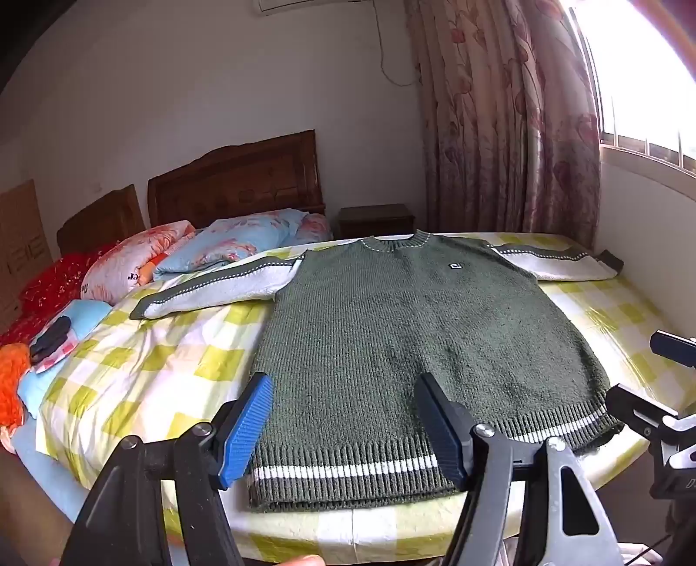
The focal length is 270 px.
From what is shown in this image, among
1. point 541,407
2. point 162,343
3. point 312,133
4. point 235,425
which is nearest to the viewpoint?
point 235,425

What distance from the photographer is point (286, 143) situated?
1521mm

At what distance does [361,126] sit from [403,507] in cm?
188.8

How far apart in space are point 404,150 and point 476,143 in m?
0.84

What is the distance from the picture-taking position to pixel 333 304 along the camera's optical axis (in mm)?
351

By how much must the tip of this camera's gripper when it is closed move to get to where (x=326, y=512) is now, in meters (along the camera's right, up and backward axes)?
(-0.012, -0.112, -0.014)

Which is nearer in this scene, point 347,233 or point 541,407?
point 541,407

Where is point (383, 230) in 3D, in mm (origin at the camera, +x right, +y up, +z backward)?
(242, 442, -1563)

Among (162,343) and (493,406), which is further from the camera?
(162,343)

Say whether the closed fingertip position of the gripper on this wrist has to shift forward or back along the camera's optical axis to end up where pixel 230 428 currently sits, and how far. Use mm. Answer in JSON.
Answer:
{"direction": "back", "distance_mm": 56}

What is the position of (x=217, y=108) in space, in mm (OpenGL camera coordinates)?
(-900, 1401, -1384)

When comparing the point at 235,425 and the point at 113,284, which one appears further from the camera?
the point at 113,284

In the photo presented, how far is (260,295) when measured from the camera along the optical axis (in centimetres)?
38.9

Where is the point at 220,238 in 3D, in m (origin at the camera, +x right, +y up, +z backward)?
(-0.534, 0.281, -1.059)

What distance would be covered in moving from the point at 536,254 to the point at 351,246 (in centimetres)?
38.1

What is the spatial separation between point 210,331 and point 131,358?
0.15 m

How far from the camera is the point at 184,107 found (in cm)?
133.6

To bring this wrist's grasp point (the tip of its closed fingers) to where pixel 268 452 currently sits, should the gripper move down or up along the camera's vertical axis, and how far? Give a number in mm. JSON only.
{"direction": "down", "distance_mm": 76}

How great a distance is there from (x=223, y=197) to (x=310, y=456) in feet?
6.21

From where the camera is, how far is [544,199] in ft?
1.79

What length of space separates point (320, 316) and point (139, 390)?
25.5cm

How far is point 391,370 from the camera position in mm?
246

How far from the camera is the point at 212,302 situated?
39.7 cm

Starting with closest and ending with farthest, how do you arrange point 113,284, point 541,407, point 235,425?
point 235,425 → point 541,407 → point 113,284

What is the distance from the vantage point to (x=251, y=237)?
1004 millimetres

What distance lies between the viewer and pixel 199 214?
66.61 inches

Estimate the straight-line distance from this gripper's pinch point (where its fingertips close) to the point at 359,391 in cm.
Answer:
11.0
